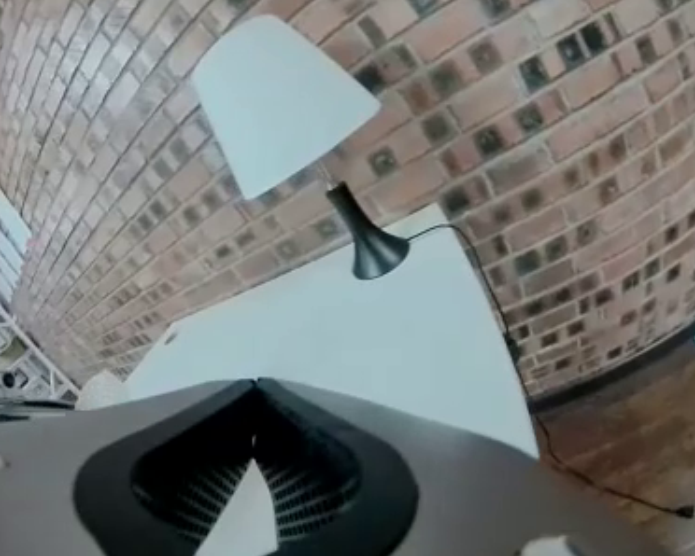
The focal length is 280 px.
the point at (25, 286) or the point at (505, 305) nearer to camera the point at (505, 305)
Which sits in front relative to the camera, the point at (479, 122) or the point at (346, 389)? the point at (346, 389)
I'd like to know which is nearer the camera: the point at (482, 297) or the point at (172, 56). the point at (482, 297)
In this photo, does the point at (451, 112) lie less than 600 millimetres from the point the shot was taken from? yes
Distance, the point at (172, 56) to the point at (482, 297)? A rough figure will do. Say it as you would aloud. six hundred eight millimetres
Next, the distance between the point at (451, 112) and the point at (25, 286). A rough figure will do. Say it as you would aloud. one thousand nine hundred twenty-five millimetres
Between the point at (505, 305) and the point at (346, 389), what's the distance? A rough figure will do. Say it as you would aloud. four hundred sixty-eight millimetres
